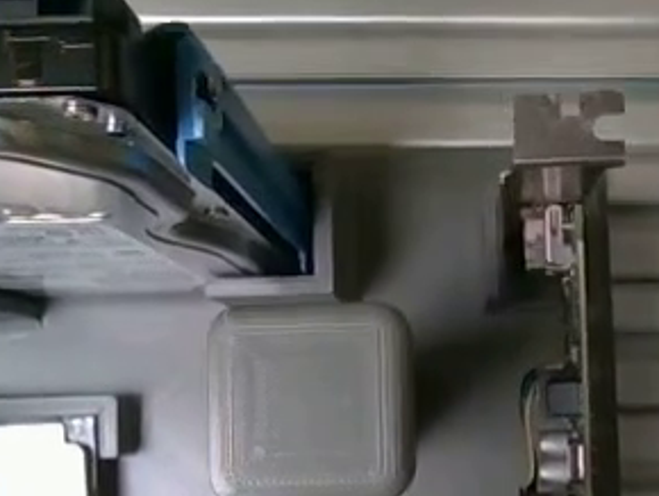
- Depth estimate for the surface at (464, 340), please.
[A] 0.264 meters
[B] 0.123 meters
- A
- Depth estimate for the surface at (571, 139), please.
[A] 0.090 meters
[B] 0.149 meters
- B
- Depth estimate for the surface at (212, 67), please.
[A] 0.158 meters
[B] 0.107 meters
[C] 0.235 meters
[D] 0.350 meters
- A
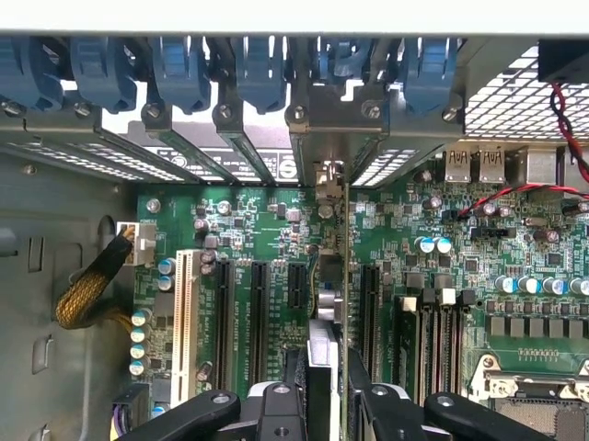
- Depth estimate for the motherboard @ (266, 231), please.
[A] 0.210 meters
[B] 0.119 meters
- A
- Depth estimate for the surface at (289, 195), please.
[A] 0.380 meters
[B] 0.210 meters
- B
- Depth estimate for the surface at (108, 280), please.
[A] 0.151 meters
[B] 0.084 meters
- A
